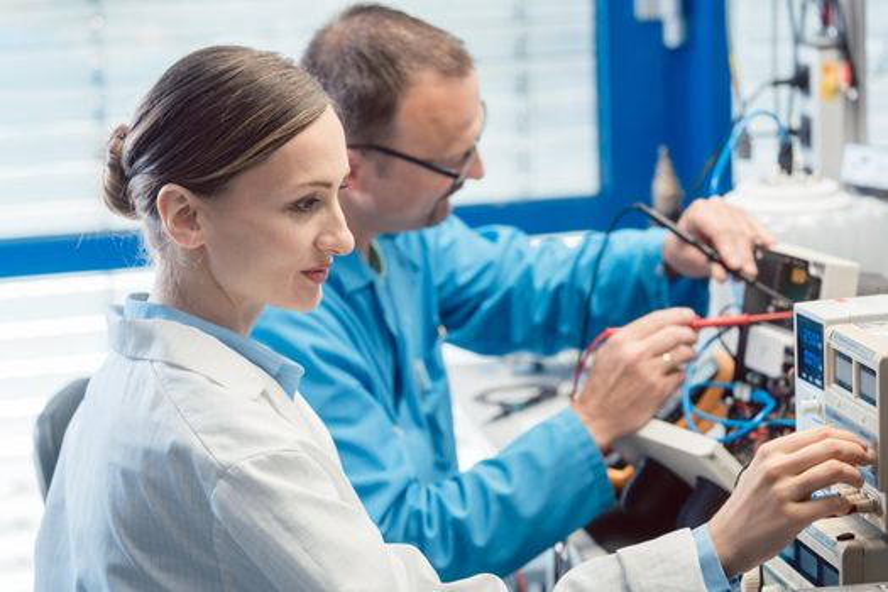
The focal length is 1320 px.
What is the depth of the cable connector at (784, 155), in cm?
199.2
